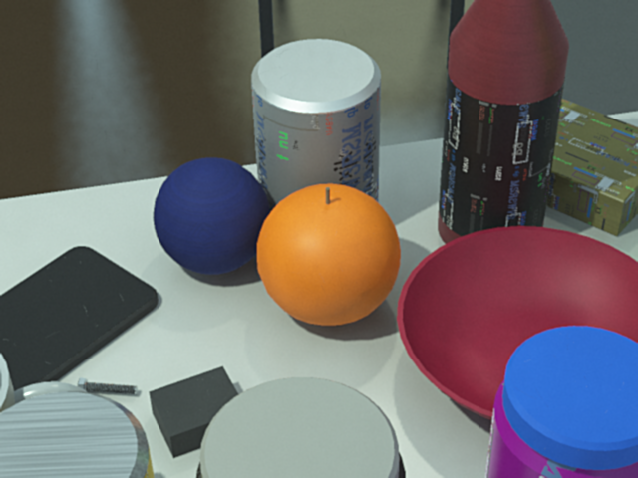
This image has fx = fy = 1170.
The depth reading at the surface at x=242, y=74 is 94 in.
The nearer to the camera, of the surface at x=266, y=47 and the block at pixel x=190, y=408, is the block at pixel x=190, y=408.
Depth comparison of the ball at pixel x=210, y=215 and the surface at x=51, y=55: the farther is the surface at x=51, y=55.
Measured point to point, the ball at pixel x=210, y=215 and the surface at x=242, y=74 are 70 in apart.
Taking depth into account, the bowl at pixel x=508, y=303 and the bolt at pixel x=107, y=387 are 9 in apart.
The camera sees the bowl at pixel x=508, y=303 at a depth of 26 in.
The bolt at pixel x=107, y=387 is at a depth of 25 in.
